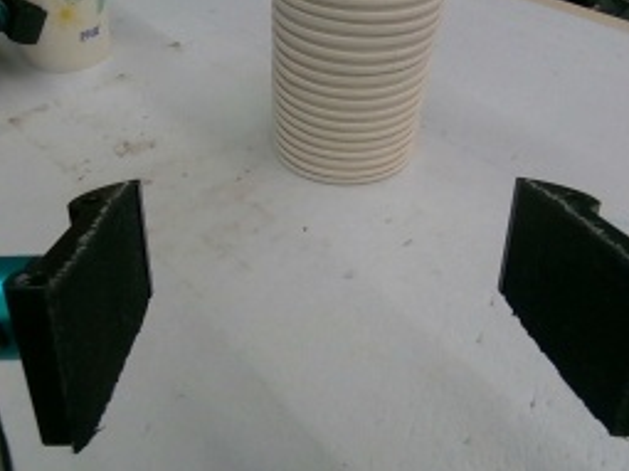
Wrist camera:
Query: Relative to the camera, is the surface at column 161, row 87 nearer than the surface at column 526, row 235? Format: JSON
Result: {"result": false}
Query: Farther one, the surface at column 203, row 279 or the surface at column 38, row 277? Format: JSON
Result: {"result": "surface at column 203, row 279"}
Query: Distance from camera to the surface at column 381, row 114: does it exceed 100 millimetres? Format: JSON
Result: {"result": true}
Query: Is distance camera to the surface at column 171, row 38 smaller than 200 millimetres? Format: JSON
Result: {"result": false}
